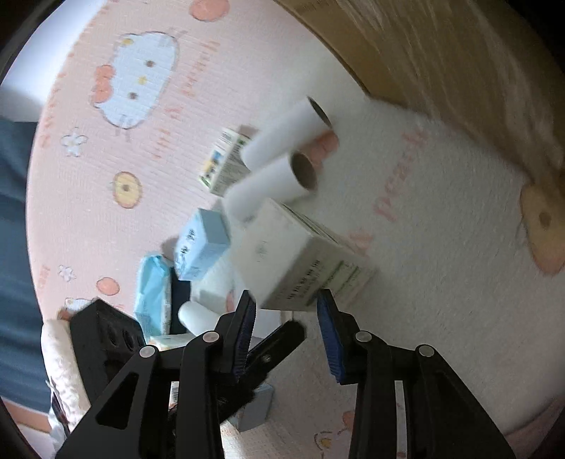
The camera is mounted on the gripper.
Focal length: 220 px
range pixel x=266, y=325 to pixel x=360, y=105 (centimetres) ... 25.1
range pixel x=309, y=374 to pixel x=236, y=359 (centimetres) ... 13.5
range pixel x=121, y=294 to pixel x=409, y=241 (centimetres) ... 58.6
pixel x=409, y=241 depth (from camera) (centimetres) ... 13.8
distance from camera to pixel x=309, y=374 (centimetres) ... 17.0
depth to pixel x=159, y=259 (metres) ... 0.298
